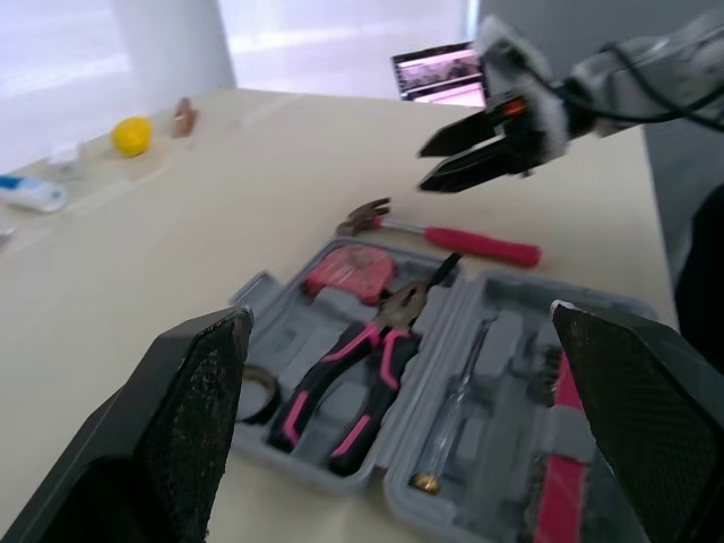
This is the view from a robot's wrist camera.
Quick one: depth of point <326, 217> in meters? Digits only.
0.440
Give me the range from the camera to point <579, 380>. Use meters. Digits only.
0.092
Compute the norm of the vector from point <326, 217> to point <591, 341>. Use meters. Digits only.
0.369
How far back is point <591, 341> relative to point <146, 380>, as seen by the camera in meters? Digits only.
0.023
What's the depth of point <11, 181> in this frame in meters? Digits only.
0.526
